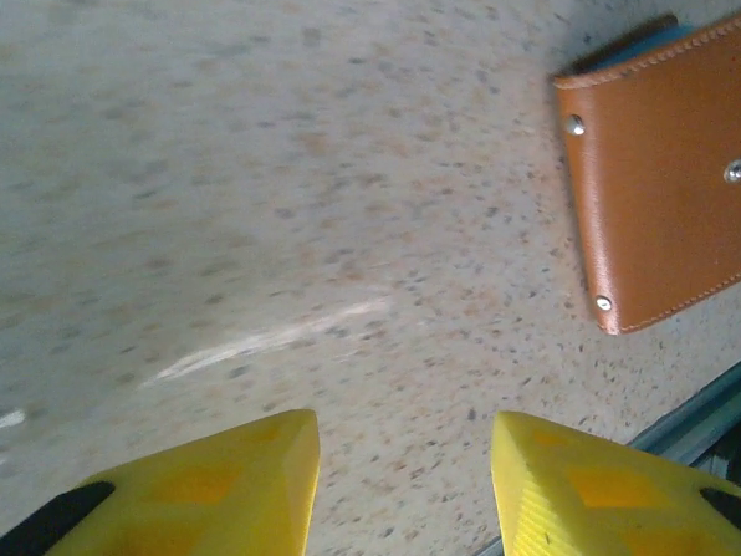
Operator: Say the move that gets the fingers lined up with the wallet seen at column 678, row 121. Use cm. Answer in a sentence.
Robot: The end effector points straight at the wallet after shifting 8.7 centimeters right and 4.2 centimeters up.
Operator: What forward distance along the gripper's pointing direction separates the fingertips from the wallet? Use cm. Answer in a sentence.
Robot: The wallet lies ahead of the gripper tips, along the gripper axis, by 9.2 centimeters.
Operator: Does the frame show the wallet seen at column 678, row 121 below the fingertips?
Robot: No.
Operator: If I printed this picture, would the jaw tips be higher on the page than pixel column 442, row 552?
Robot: Yes.
